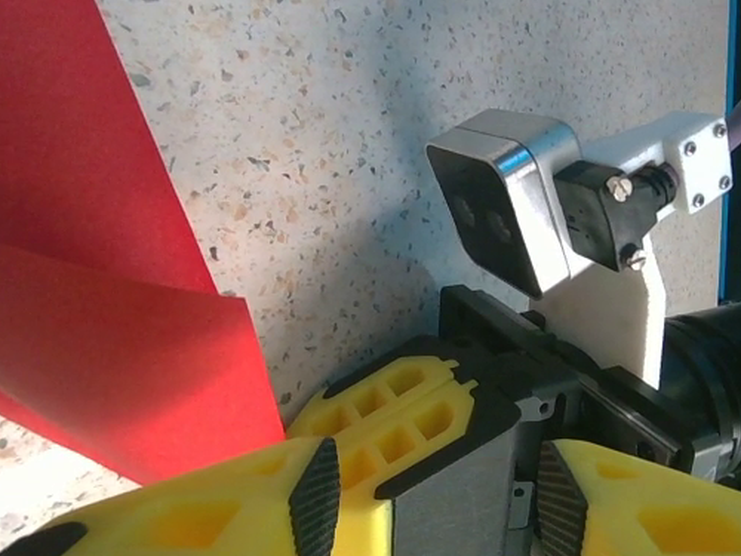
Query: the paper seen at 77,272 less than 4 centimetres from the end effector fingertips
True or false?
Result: False.
